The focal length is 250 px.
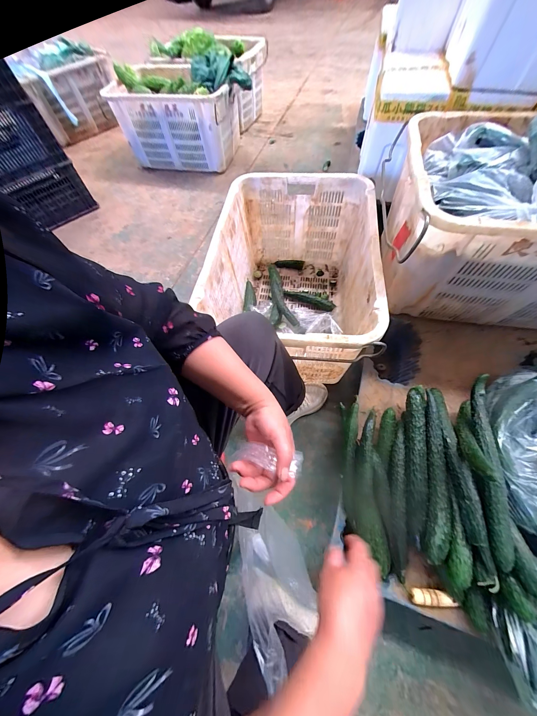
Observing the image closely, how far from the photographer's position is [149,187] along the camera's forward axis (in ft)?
4.818

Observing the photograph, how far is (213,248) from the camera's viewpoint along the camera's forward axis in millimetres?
683

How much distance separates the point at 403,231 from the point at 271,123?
154.8 centimetres

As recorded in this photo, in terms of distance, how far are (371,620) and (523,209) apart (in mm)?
768

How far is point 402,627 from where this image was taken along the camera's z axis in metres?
0.585

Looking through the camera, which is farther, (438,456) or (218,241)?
(218,241)

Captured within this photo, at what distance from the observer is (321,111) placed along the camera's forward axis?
1.704 meters

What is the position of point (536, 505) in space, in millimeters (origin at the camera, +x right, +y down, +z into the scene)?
(492, 271, 458)

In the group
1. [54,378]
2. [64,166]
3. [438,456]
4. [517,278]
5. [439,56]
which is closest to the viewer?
[54,378]

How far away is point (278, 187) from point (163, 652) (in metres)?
1.079

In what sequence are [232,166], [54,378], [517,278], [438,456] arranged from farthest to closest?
[232,166] → [517,278] → [438,456] → [54,378]

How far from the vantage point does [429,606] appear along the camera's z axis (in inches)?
19.23

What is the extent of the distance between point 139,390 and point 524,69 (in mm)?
1357

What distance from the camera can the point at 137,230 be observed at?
1.320 meters

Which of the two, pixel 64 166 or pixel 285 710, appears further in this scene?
pixel 64 166

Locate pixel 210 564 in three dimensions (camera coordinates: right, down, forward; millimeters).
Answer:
(-45, 160, 193)

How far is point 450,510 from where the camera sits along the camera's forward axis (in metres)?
0.487

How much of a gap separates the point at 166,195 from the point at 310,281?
100.1 cm

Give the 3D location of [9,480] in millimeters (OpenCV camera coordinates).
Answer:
(-126, 59, 121)

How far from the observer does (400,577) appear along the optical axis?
19.67 inches

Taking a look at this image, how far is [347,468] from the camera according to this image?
0.575 metres

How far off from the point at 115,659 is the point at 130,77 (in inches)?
78.50

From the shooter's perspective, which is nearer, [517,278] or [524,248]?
[524,248]
